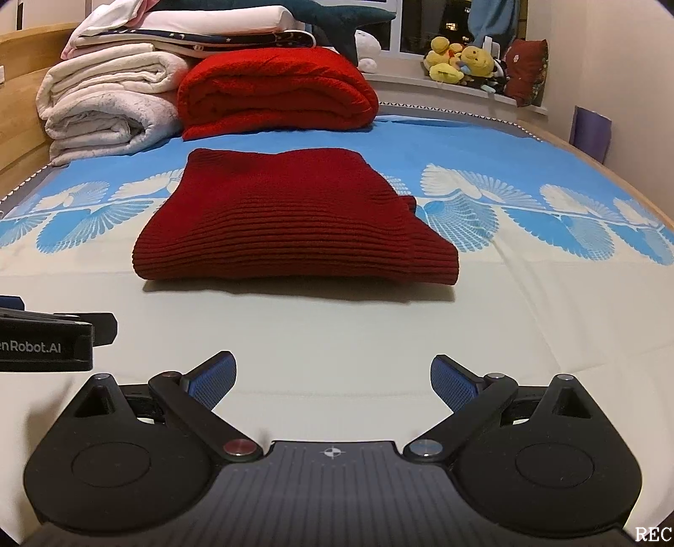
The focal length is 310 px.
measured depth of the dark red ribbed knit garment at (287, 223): 28.4 centimetres
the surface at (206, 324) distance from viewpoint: 27.5 centimetres
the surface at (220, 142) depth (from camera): 75.0 centimetres
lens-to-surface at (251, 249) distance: 28.5 centimetres
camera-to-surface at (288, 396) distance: 22.4 centimetres
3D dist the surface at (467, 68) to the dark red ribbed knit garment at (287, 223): 140.0 centimetres
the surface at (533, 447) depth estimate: 5.0 centimetres
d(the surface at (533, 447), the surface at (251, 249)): 27.1 centimetres
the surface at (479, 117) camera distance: 115.2 centimetres
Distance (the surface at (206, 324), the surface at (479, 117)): 138.8 centimetres
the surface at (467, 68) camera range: 111.0 centimetres
